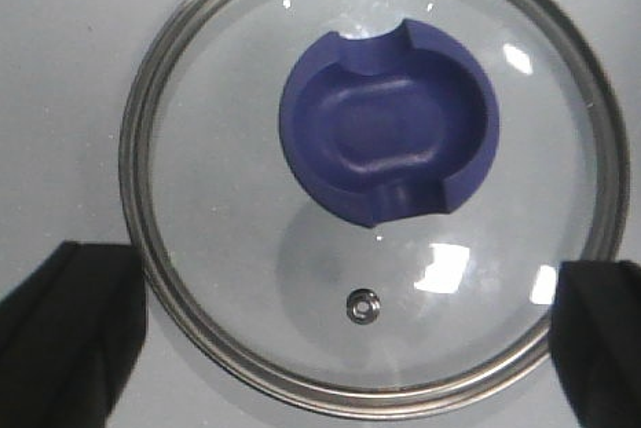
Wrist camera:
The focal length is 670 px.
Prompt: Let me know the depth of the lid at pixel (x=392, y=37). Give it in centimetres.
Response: Roughly 19.5 cm.

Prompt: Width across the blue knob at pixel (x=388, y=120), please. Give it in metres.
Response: Roughly 0.060 m.

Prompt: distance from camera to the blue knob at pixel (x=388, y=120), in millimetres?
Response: Roughly 193 mm.

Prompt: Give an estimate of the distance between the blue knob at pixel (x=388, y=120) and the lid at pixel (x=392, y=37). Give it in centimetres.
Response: Roughly 2.4 cm.

